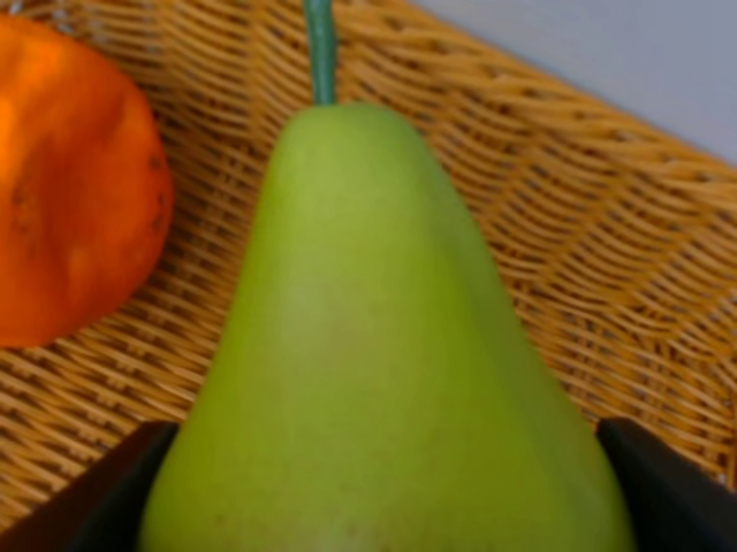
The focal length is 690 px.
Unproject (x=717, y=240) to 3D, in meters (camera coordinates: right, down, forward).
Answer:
(0.092, -0.010, 0.183)

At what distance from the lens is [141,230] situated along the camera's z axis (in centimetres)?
15.6

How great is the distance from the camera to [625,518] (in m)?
0.094

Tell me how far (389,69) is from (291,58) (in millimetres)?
26

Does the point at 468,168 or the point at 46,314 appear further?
the point at 468,168

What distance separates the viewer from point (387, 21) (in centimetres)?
16.0

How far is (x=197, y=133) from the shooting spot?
0.206m

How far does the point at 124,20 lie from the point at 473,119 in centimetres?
9.4

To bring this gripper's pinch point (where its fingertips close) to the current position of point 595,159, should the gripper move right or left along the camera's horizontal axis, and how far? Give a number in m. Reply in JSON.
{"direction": "right", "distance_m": 0.052}

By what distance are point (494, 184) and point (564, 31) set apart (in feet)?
0.140

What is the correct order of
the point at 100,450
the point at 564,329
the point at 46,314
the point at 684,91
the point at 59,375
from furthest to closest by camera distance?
the point at 564,329 → the point at 59,375 → the point at 684,91 → the point at 46,314 → the point at 100,450

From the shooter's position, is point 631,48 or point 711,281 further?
point 711,281

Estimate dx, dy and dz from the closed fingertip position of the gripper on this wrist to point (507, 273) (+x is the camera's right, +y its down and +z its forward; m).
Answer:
(0.038, -0.033, 0.092)

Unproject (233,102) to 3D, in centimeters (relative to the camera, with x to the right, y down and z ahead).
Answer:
(-3.7, -4.9, 19.5)

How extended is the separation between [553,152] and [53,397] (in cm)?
14.5

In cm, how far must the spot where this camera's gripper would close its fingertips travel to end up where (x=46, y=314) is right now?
7.9

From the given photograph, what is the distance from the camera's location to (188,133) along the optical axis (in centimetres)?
20.6

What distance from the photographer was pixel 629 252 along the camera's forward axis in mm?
194

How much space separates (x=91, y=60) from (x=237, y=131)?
0.194ft

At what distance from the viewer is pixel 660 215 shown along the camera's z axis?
0.181 metres

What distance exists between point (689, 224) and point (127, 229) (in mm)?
139

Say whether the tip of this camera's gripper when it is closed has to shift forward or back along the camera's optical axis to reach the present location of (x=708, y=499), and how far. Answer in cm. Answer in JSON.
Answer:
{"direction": "back", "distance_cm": 2.5}

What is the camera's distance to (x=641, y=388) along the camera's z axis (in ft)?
0.714

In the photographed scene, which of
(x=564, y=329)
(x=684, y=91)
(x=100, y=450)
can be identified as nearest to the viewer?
(x=100, y=450)

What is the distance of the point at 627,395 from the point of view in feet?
0.711

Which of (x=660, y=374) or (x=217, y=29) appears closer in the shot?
(x=217, y=29)

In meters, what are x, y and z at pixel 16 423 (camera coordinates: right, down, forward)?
(-0.092, 0.038, 0.184)
